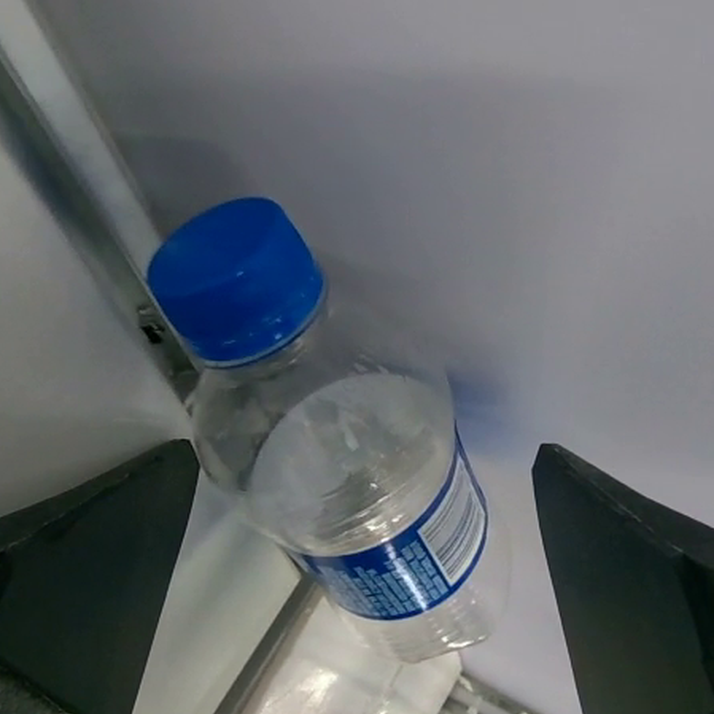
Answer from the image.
Q: To get the blue cap located at (237, 282) centred in the shot as soon as possible, should the camera turn right or left?
A: left
Q: To set a cup down right next to the blue cap located at (237, 282), which side of the image should it go on, right or left?
A: left
